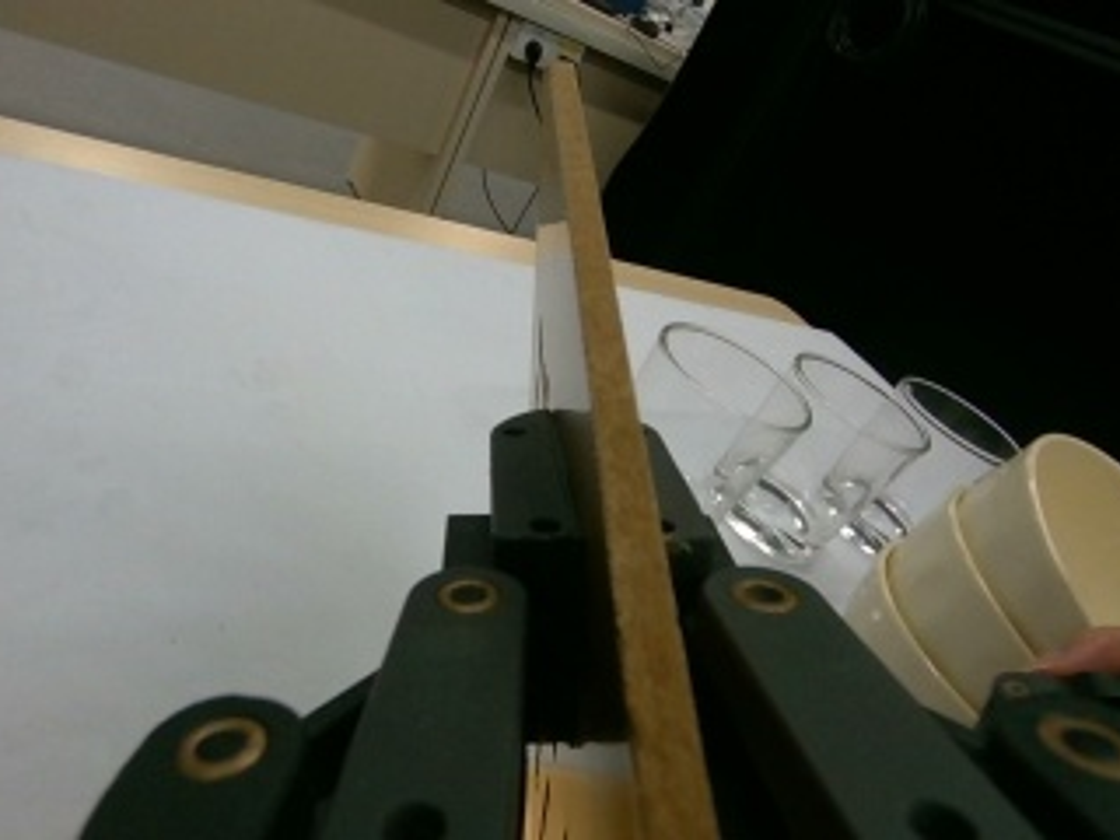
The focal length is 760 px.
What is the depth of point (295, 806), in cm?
5.4
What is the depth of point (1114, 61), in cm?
114.2
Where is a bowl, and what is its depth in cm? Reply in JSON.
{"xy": [974, 645], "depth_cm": 23.7}
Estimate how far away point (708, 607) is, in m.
0.070
